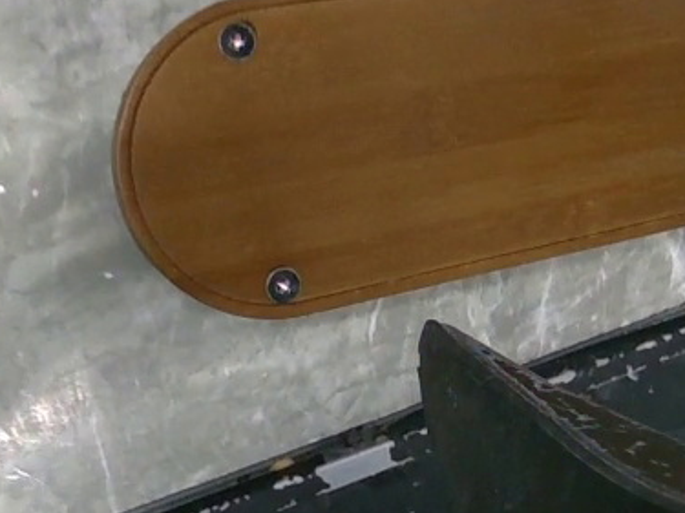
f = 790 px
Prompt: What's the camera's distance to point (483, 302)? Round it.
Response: 0.31 m

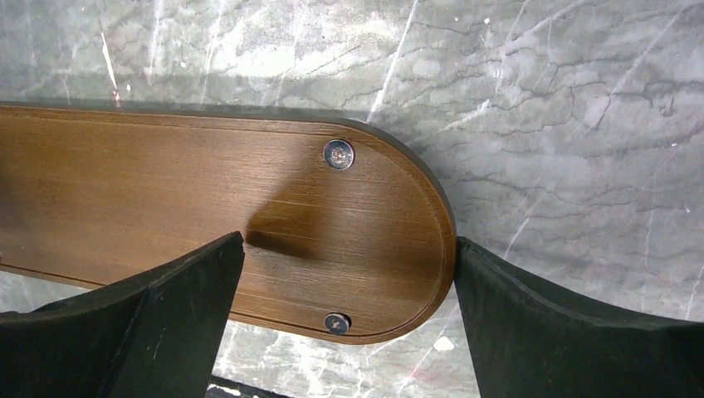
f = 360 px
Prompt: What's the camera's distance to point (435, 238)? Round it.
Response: 0.13 m

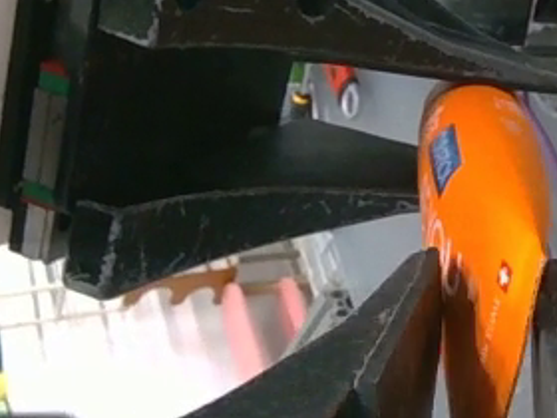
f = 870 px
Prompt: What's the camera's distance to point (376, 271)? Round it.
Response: 0.81 m

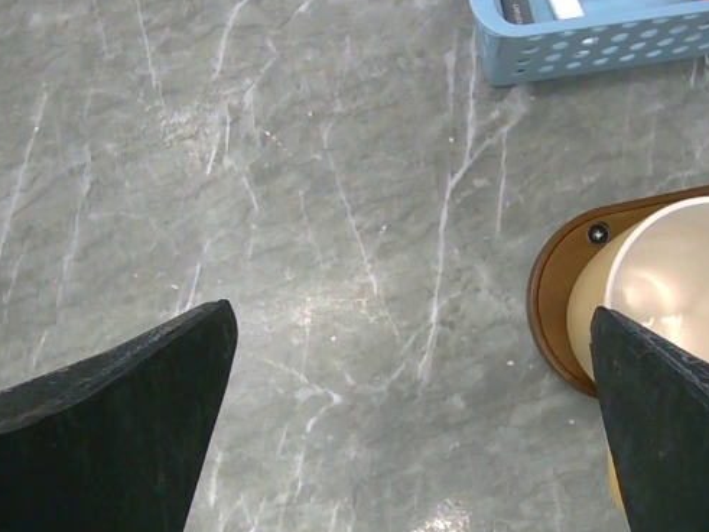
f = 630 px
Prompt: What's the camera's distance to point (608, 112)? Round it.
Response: 0.33 m

